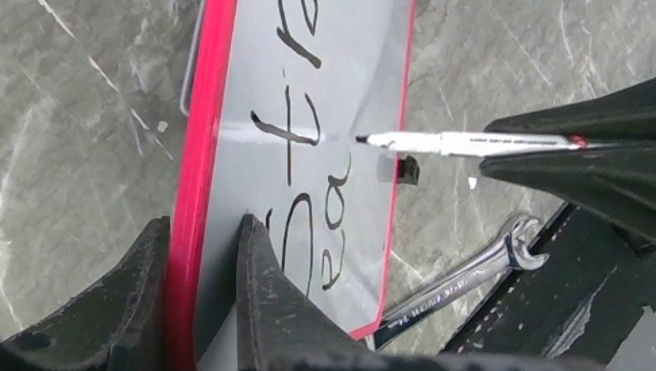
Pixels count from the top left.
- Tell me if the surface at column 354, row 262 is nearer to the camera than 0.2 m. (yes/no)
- no
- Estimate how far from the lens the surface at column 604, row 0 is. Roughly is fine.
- 55 cm
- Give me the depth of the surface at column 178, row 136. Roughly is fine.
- 36 cm
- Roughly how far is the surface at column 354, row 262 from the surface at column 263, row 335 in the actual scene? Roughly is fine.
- 21 cm
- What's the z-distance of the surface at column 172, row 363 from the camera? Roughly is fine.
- 11 cm
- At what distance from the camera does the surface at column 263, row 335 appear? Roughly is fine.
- 8 cm
